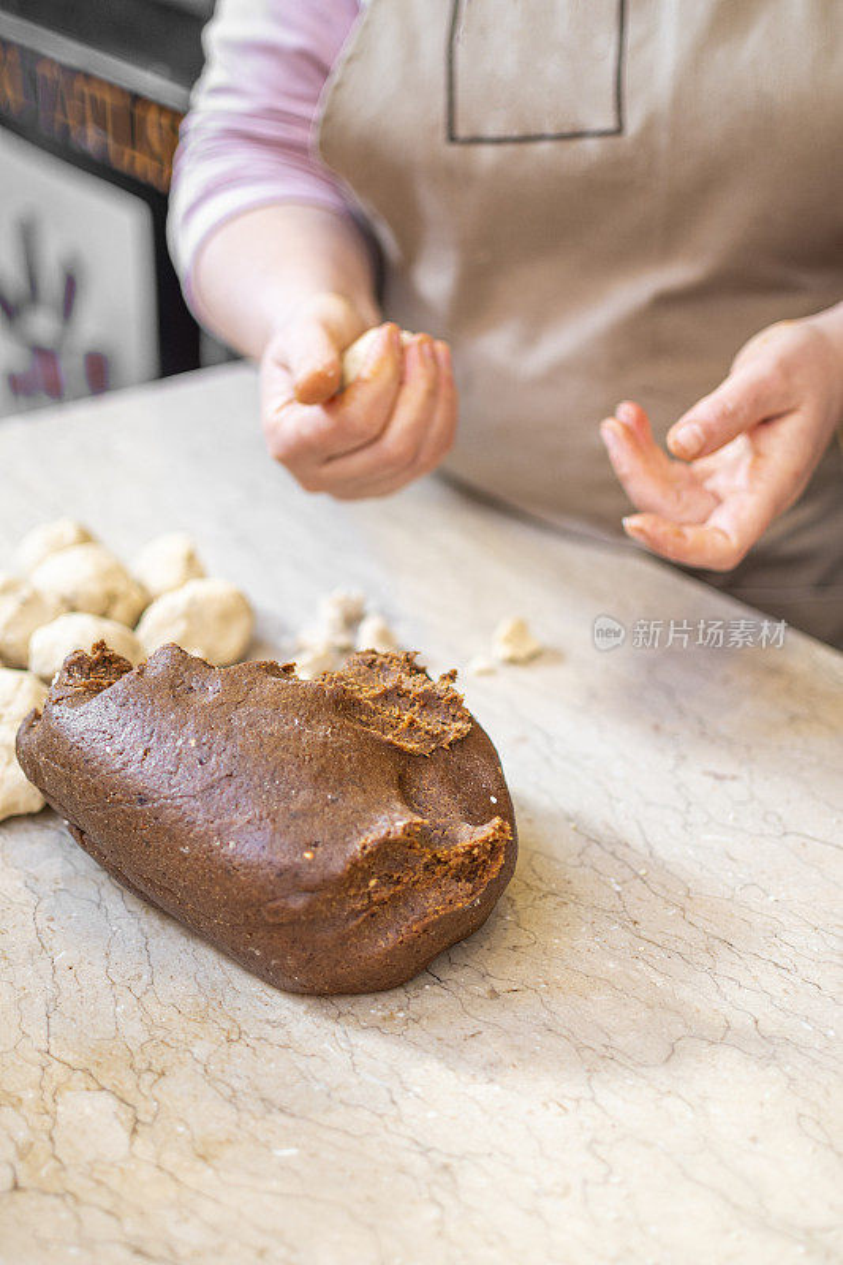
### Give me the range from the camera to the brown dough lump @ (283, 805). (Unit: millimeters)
690 millimeters

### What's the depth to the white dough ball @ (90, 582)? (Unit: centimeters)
86.0 centimeters

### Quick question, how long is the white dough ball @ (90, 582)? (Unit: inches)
2.2 inches

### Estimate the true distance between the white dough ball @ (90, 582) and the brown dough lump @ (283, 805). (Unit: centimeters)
22.0 centimeters

